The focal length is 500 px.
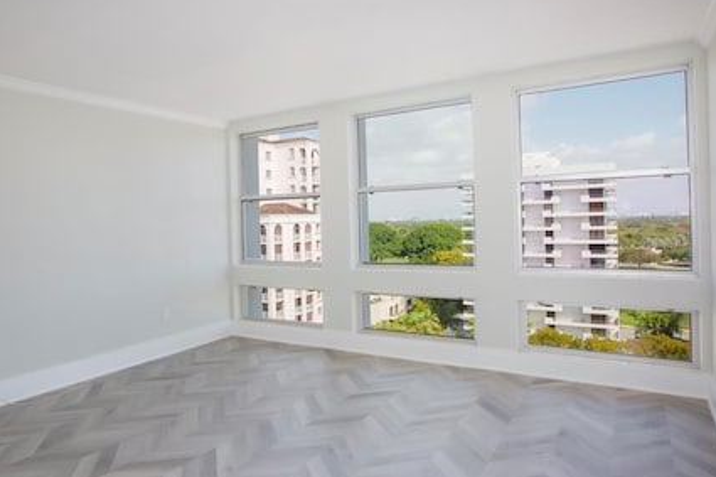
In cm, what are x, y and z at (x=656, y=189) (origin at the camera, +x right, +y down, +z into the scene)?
(230, -39, 428)

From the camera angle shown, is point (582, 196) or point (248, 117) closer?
point (582, 196)

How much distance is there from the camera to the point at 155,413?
3.59 meters

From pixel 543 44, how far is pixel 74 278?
4331mm

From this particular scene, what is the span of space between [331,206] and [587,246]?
2438 mm

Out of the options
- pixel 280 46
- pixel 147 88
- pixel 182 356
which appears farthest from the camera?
pixel 182 356

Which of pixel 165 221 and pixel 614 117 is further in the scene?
pixel 165 221

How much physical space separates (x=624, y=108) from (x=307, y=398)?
3.44 m

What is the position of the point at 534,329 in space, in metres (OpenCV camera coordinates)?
(1.53, 0.80, 4.72)

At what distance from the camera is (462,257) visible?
16.4 feet

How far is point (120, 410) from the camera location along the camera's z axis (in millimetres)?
3639

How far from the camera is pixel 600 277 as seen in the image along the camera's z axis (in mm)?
4379

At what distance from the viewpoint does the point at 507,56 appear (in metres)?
4.10

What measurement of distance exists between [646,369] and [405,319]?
2.03m

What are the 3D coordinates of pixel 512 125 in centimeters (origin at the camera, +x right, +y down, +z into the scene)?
(133, -99, 462)

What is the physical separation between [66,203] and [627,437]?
4.61 metres

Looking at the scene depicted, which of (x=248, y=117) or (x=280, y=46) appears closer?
(x=280, y=46)

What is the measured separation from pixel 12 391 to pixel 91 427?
102 centimetres

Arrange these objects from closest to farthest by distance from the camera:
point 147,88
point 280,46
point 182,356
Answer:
point 280,46, point 147,88, point 182,356

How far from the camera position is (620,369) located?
14.2 ft

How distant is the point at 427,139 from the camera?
202 inches

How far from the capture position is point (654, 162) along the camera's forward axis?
4.26 meters

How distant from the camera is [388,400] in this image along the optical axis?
3934 millimetres
